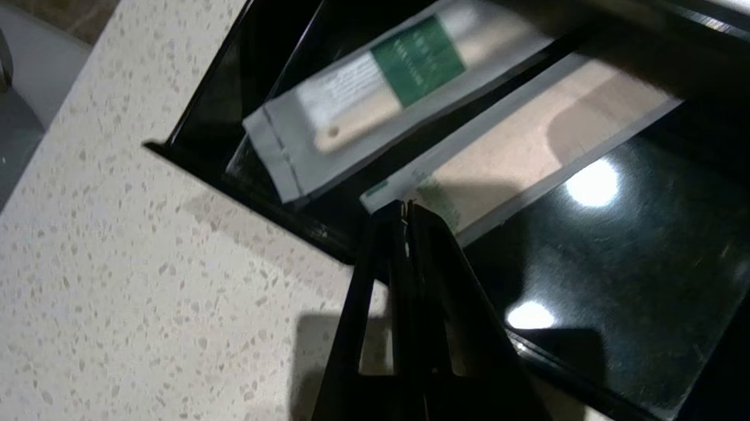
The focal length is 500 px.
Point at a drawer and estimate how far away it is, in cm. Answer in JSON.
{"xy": [647, 267], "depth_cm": 18.7}
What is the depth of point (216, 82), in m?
0.19
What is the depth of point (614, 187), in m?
0.19
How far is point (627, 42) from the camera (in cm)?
17.2
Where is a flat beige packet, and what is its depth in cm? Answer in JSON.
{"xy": [539, 144], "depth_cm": 18.4}
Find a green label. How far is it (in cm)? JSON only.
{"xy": [420, 61], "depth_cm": 18.8}
